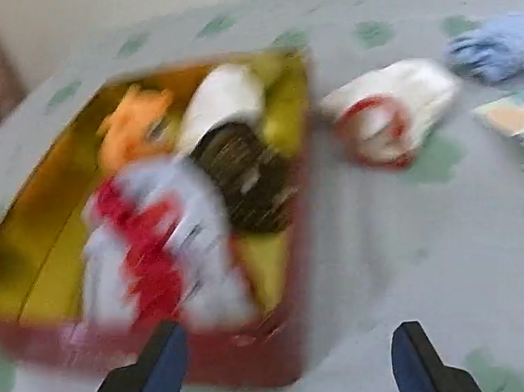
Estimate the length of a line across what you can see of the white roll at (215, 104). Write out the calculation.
Real span ≈ 6.6 cm
Edge pixels: (182, 118), (263, 85)
Apparent span = √((263 − 182)² + (118 − 85)²) = 87 px
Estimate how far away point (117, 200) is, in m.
0.22
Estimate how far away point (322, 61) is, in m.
0.39
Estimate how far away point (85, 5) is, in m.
0.61
